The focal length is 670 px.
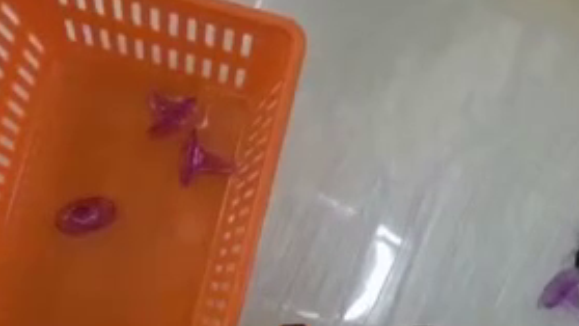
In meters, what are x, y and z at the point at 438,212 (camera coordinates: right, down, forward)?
(0.067, 0.023, 0.300)

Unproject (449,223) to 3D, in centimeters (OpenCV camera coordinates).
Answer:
(7.2, 2.7, 29.9)

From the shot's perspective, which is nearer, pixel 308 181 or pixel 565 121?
pixel 308 181

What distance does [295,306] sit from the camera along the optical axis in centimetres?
28.4

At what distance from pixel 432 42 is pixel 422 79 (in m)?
0.02

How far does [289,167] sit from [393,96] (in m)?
0.06

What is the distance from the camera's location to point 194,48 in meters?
0.27

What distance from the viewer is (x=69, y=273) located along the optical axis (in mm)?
272

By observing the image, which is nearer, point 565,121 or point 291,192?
point 291,192

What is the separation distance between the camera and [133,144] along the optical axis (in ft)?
0.94

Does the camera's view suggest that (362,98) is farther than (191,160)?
Yes

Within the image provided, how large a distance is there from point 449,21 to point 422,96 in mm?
39

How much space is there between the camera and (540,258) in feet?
0.99

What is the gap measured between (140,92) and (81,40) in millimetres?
31

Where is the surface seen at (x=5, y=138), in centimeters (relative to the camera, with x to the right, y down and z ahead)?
(-11.2, -0.9, 26.8)

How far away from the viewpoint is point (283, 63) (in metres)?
0.25

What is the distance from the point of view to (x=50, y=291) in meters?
0.27

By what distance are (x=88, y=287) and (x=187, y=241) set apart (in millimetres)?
44

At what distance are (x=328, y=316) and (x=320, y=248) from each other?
3.0cm

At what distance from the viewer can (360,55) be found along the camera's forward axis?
311mm

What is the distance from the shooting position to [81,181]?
281mm
